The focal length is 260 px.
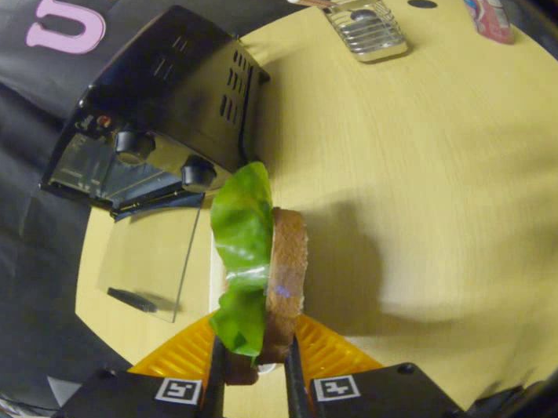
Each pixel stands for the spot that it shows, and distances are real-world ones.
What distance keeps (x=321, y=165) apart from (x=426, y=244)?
0.14m

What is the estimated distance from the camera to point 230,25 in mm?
493

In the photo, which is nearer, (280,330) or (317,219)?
(280,330)

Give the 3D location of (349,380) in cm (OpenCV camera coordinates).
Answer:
(2.5, 6.5, 6.5)

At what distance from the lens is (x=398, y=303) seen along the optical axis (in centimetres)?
17.5

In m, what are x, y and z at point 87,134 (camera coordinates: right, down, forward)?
(-0.170, -0.079, 0.175)

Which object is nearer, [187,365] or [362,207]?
[187,365]

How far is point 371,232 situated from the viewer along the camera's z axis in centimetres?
20.8

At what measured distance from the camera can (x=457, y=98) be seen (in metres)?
0.19

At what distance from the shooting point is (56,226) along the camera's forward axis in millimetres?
769

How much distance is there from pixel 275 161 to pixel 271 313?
22.4cm

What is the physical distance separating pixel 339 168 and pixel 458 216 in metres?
0.12

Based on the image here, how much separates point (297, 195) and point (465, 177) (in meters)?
0.17

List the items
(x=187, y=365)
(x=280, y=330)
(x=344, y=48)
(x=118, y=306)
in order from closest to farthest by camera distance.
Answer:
(x=187, y=365) → (x=280, y=330) → (x=344, y=48) → (x=118, y=306)

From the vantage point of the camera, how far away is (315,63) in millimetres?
319

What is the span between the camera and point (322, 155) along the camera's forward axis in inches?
10.31

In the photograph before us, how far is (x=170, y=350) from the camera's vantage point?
0.283ft

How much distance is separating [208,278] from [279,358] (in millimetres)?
208

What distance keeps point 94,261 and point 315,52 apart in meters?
0.71

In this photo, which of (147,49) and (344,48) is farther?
(344,48)

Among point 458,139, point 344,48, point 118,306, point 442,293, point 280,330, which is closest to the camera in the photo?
point 280,330

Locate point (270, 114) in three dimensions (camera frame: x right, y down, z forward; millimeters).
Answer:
(-10, -149, 329)

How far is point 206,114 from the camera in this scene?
232 mm
